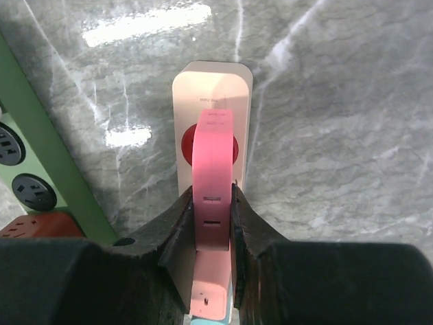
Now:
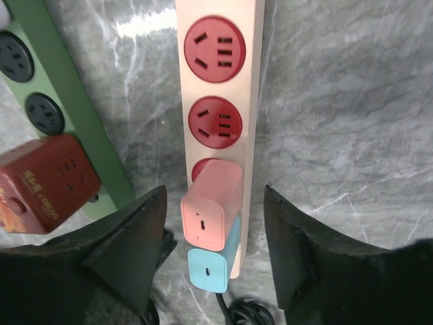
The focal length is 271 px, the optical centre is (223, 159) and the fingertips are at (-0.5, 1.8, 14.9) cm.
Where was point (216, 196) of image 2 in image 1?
[218, 279]
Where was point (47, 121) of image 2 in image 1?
[37, 199]
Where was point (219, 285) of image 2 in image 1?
out of view
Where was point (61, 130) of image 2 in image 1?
[52, 206]
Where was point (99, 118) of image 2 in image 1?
[88, 187]
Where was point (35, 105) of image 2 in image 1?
[25, 185]
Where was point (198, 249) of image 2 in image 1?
[201, 319]
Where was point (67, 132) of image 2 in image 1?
[59, 208]
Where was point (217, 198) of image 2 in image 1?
[219, 280]
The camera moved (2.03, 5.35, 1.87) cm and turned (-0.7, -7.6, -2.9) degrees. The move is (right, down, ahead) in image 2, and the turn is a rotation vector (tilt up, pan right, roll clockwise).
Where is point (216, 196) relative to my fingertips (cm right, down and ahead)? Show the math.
Same point in image 1: (218, 279)
Lens distortion: small
Corrected for the turn = (218, 279) rotated by (0.7, 7.6, 2.9) degrees = (248, 276)
Disparity in y = 276 − 196 = 80 px
Pixels from centre = 276 − 159 = 117 px
Depth = (focal length × move down − pixels from centre × move ahead) ÷ disparity = (271 × 5.35 − 117 × 1.87) ÷ 80 = (1449.85 − 218.79) ÷ 80 = 1231.06 ÷ 80 = 15.4 cm
Right of the camera = (x − centre x) × depth ÷ focal length = (216 − 223) × 15.4 ÷ 271 = -0.4 cm
Down from the camera = (y − centre y) × depth ÷ focal length = (196 − 159) × 15.4 ÷ 271 = 2.1 cm
Offset = (right, down, depth) − fingertips = (-0.4, 2.1, 15.4) − (-0.5, 1.8, 14.9) = (0.1, 0.3, 0.5) cm
Between the fingers? yes
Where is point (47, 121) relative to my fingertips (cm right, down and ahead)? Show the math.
Same point in image 1: (37, 199)
Lens distortion: small
Corrected for the turn = (37, 199) rotated by (0.7, 7.6, 2.9) degrees = (84, 185)
Disparity in y = 185 − 121 = 64 px
Pixels from centre = 185 − 159 = 26 px
Depth = (focal length × move down − pixels from centre × move ahead) ÷ disparity = (271 × 5.35 − 26 × 1.87) ÷ 64 = (1449.85 − 48.62) ÷ 64 = 1401.23 ÷ 64 = 21.9 cm
Right of the camera ≈ -14.4 cm
Down from the camera ≈ -3.1 cm
Offset = (right, down, depth) − fingertips = (-14.4, -3.1, 21.9) − (-0.5, 1.8, 14.9) = (-13.9, -4.9, 7.0) cm
Between the fingers? no
